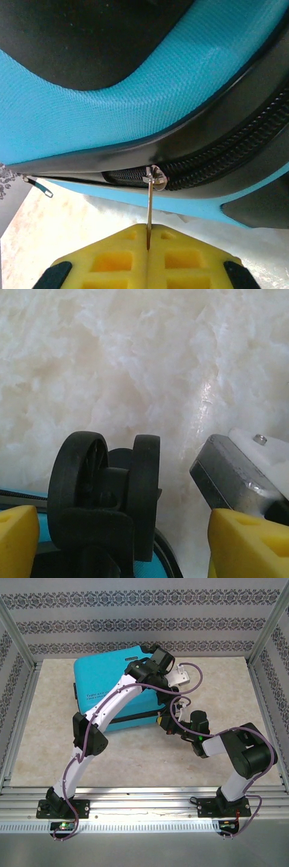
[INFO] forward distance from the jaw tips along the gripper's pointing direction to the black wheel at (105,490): 20 mm
